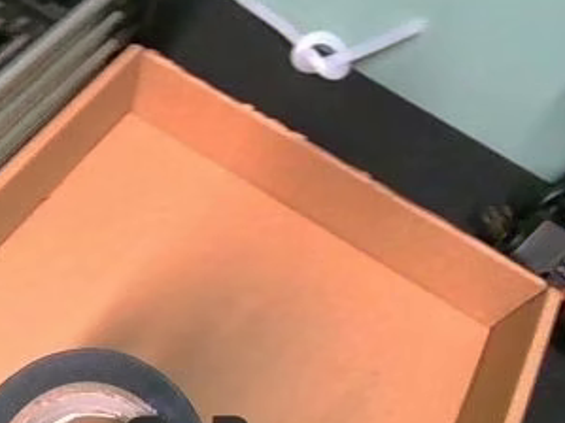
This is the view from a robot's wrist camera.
distance from camera to point column 186, row 203? No need to be exact.
I'd estimate 0.33 meters.

what is distance of point column 335, row 129 to the camera
No need to be exact.
About 0.38 meters.

Report the depth value at point column 503, row 367. No need to be exact.
I'd say 0.30 meters.

What's the spatial distance between point column 503, row 367 and point column 547, row 363? No need to be exact.
It comes to 0.05 meters.

What's the depth of point column 547, row 363 in this frame? No need to be exact.
The depth is 0.33 meters.

I'm checking: point column 186, row 293 further than 0.5 meters from the camera? Return a boolean.
False

Compute the depth of point column 531, row 259 in camera coordinates. No need to be exact.
Approximately 0.32 meters.

